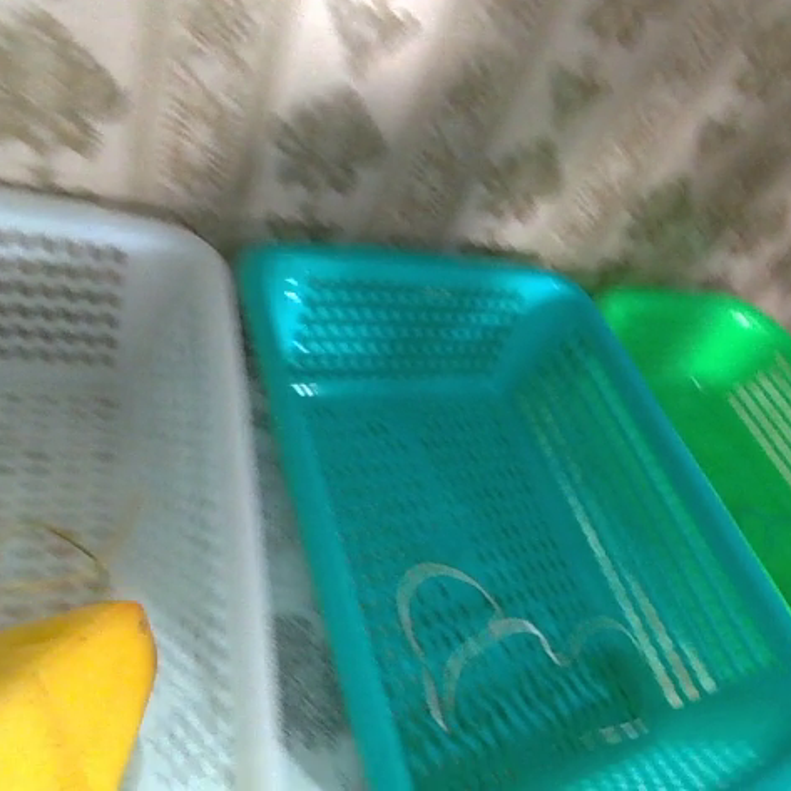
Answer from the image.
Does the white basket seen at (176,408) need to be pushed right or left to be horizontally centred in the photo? right
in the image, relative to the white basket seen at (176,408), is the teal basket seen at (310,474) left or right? right
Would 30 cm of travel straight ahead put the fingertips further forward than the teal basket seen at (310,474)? yes
